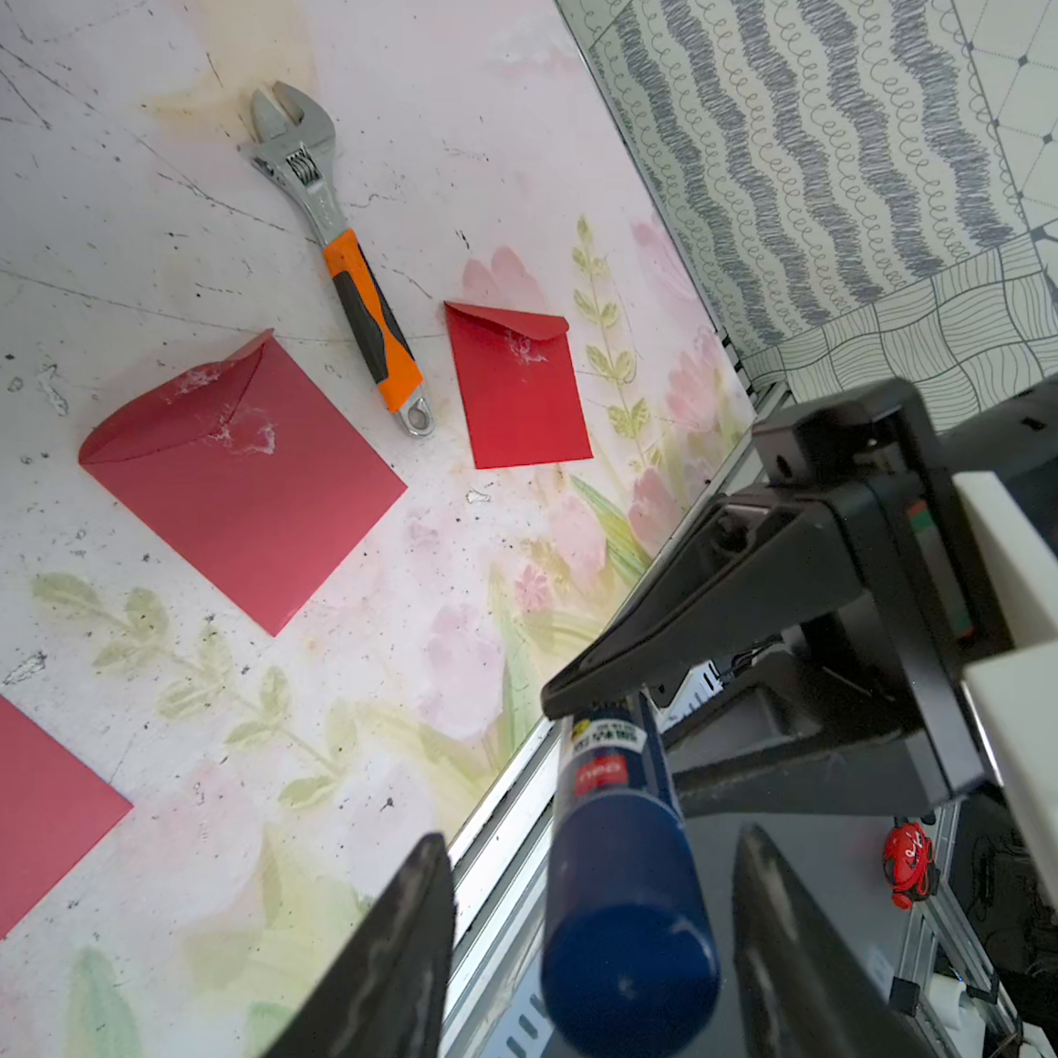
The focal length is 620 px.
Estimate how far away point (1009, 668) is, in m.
0.082
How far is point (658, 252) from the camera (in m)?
0.598
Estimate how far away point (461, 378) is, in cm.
41.3
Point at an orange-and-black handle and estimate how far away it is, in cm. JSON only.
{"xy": [346, 260], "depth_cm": 35.8}
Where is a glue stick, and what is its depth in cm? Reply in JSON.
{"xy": [627, 932], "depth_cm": 8.6}
